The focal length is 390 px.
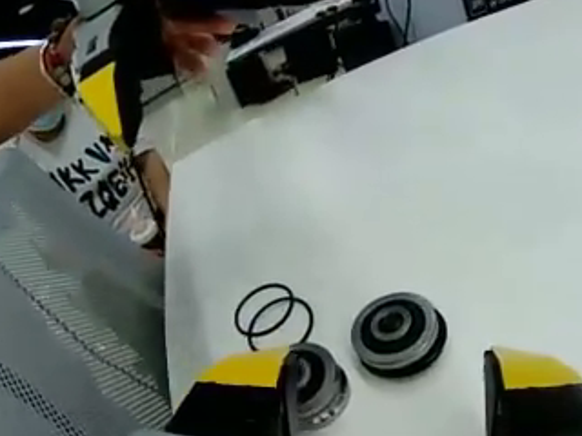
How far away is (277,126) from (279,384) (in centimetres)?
48.2

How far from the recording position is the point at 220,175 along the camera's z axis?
479mm

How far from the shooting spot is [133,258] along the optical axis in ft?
1.138

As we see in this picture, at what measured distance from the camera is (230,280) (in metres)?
0.291

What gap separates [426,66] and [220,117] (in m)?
3.497

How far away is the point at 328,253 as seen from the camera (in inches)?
10.48

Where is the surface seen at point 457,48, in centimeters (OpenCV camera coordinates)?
(25.6, -26.9, 52.5)

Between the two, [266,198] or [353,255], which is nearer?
[353,255]

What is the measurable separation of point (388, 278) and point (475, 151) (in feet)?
0.464

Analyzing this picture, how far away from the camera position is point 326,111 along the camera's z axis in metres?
0.509

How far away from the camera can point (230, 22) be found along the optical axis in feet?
0.734

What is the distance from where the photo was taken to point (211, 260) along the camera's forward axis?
326mm

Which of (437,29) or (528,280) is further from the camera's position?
(437,29)

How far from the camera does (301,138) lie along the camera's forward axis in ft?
1.522

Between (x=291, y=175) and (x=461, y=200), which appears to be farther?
(x=291, y=175)

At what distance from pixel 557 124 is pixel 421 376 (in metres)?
0.241

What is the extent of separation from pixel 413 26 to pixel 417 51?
178.4 centimetres

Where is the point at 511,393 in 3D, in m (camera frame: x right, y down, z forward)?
(0.044, 0.039, 0.066)

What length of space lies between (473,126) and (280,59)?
11.896 feet

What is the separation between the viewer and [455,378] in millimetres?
151

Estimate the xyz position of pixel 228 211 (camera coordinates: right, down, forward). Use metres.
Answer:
(-0.064, -0.005, 0.389)

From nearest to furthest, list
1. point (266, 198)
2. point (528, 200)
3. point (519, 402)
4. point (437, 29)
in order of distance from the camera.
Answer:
point (519, 402)
point (528, 200)
point (266, 198)
point (437, 29)

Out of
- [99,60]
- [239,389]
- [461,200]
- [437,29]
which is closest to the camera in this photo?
[239,389]
